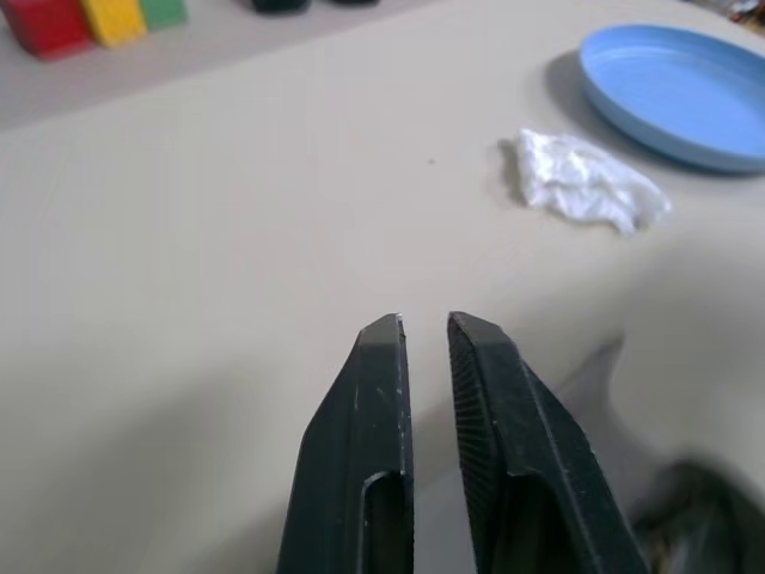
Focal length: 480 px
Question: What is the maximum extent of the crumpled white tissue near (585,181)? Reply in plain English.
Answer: The longest visible dimension of the crumpled white tissue near (585,181) is 100 millimetres.

